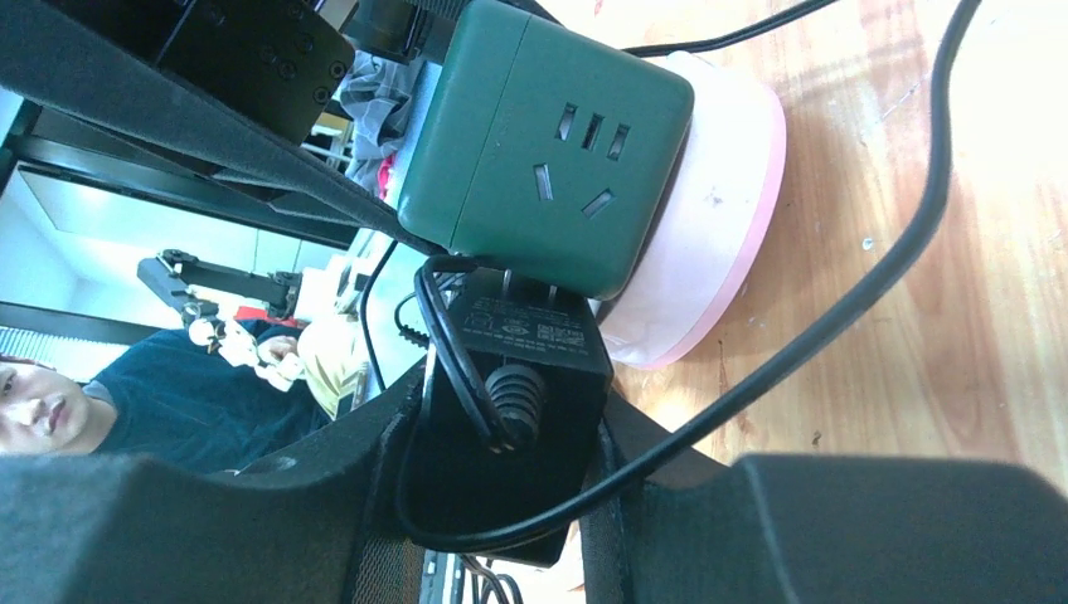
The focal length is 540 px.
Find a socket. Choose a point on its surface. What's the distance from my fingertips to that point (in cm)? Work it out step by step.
Where the fingertips would meet: at (507, 370), depth ≈ 14.9 cm
Socket: at (547, 151), depth ≈ 12.0 cm
Forward = object depth − fingertip depth = 12.0 − 14.9 = -2.9 cm
Right of the fingertips ≈ 1.0 cm
Down from the fingertips ≈ -5.2 cm
Total distance = √(forward² + right² + down²) = √((-2.9)² + 1.0² + (-5.2)²) = 6.0 cm
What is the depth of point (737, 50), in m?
0.19
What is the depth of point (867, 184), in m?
0.14
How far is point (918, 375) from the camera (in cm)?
11.7
